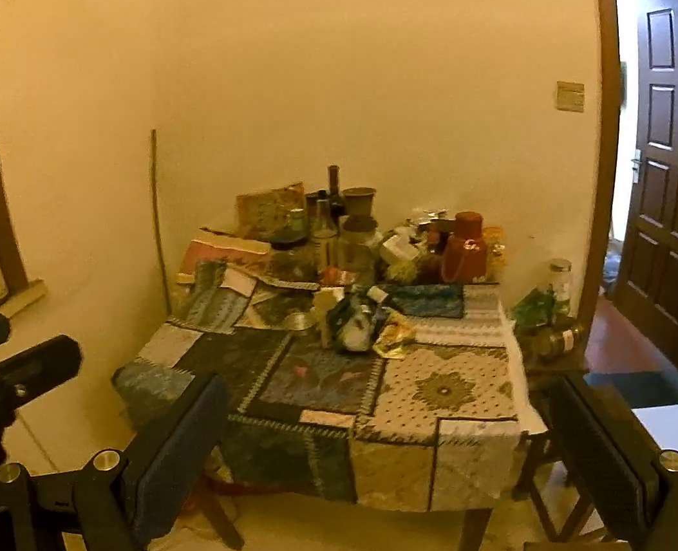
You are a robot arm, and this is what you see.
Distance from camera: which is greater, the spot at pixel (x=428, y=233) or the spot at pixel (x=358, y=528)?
the spot at pixel (x=358, y=528)

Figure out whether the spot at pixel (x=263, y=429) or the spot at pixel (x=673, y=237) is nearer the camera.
the spot at pixel (x=263, y=429)

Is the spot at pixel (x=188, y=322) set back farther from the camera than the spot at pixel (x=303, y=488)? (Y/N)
Y

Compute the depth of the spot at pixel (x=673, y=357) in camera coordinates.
146.2cm

